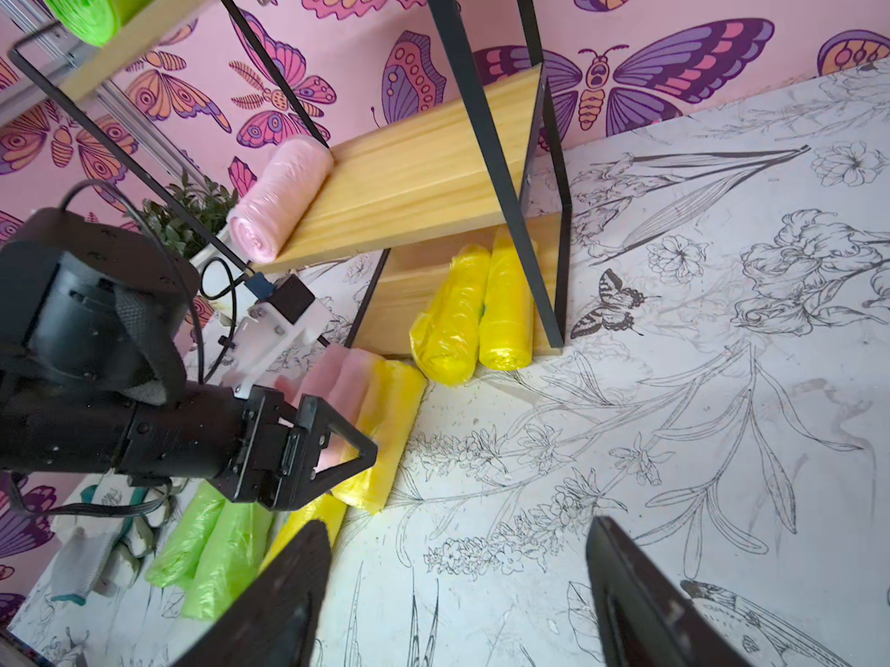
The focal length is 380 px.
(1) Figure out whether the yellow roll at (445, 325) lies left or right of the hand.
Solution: Left.
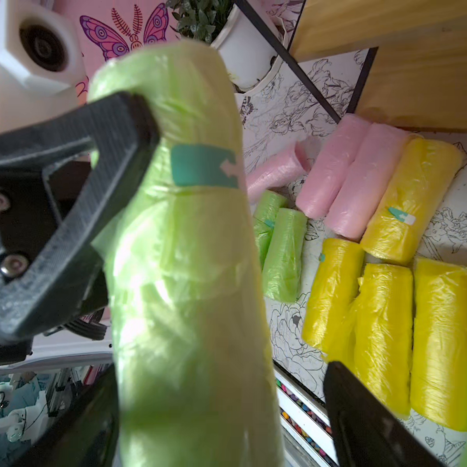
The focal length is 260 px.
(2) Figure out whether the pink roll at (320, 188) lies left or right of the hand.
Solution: Right.
